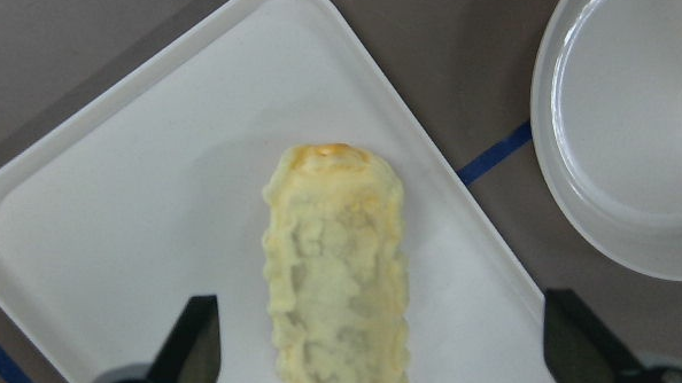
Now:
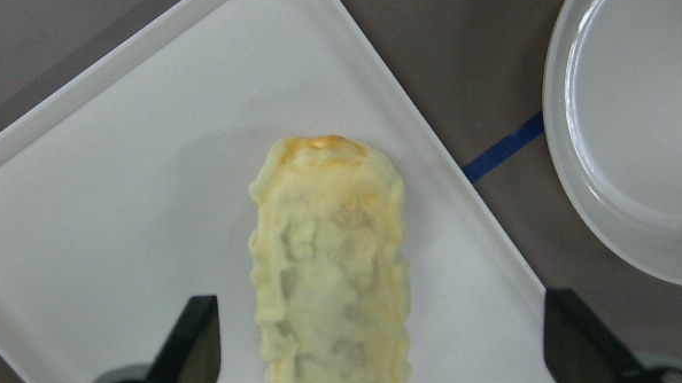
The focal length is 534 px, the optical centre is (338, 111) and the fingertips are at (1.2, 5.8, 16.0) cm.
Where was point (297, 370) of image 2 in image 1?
[306, 356]
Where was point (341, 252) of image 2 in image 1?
[346, 249]
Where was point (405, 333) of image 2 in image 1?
[404, 322]
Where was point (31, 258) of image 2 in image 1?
[62, 256]
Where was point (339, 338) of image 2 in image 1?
[344, 327]
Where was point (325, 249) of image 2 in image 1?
[331, 246]
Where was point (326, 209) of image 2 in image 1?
[332, 210]
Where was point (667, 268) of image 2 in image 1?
[646, 263]
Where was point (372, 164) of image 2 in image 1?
[374, 169]
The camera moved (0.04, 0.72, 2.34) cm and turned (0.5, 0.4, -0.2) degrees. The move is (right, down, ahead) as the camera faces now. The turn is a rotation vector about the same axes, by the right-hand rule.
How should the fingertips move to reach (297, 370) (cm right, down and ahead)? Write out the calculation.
Match in image 1: (306, 356)
Lens distortion: small
With the camera's turn undone = (306, 356) rotated by (-0.5, -0.4, 0.2) degrees = (301, 362)
Disparity in y = 362 − 370 = -8 px, too small to triangulate
Depth by eye ≈ 22.4 cm
Right of the camera = (x − centre x) × depth / focal length = (297 − 338) × 22.4 / 534 = -1.7 cm
Down from the camera = (y − centre y) × depth / focal length = (370 − 111) × 22.4 / 534 = 10.9 cm
Offset = (right, down, depth) − fingertips = (-1.7, 10.9, 22.4) − (1.2, 5.8, 16.0) = (-2.9, 5.1, 6.4) cm
Between the fingers? no
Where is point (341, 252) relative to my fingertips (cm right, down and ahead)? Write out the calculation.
Match in image 1: (346, 249)
Lens distortion: small
With the camera's turn undone = (346, 249) rotated by (-0.5, -0.4, 0.2) degrees = (342, 254)
Disparity in y = 254 − 252 = 2 px, too small to triangulate
Depth by eye ≈ 22.1 cm
Right of the camera = (x − centre x) × depth / focal length = (341 − 338) × 22.1 / 534 = 0.1 cm
Down from the camera = (y − centre y) × depth / focal length = (252 − 111) × 22.1 / 534 = 5.8 cm
Offset = (right, down, depth) − fingertips = (0.1, 5.8, 22.1) − (1.2, 5.8, 16.0) = (-1.1, 0.0, 6.1) cm
Between the fingers? no
